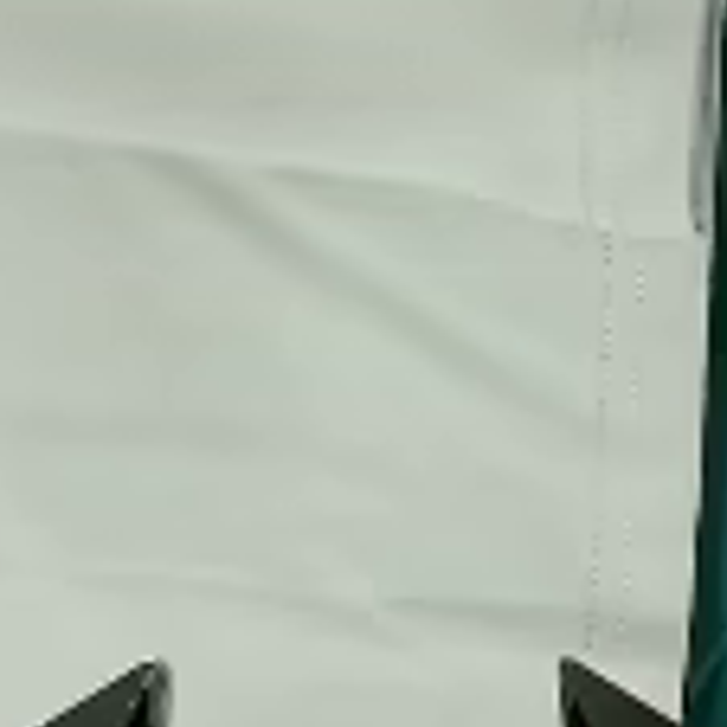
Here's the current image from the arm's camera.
How far off is point (505,292) from whoever took this picture in mm? Format: JSON
Answer:
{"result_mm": 345}
How far off is point (537,524) from whoever took this picture in mm? Format: JSON
Answer:
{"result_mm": 354}
How far off is point (402,241) from whoever took this picture in mm? Format: JSON
Answer:
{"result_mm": 348}
How far off is point (460,41) from whoever took this picture in mm? Format: JSON
Answer:
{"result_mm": 336}
How far off is point (331,395) from whoever took this picture in mm? Format: JSON
Answer:
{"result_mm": 360}
How far off is point (202,22) from whoever took this picture in mm? Format: JSON
Answer:
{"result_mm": 348}
Please determine how far apart point (402,241) and point (505,292) are. (Unit: mm) Format: JSON
Answer:
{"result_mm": 27}
What is the depth value of point (157,125) in mm? Format: JSON
Answer:
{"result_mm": 356}
